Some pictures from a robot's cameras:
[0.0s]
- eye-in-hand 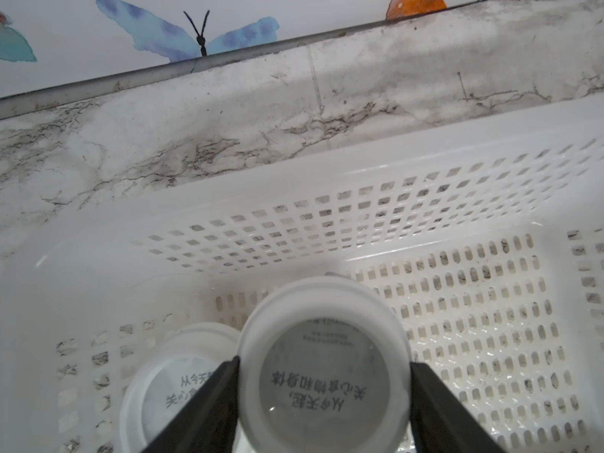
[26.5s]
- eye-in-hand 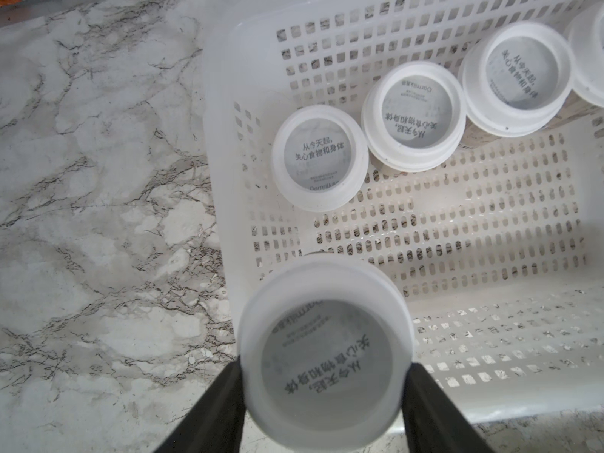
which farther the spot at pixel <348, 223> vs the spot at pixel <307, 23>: spot at pixel <348, 223>
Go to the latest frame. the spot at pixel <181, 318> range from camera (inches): 10.9
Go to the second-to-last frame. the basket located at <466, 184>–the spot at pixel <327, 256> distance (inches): 3.8
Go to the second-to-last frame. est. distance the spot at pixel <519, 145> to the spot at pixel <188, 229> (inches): 5.9
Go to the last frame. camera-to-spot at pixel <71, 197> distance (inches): 11.9
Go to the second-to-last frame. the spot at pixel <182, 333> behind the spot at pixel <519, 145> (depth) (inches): 1.2
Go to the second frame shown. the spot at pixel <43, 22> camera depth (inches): 12.5
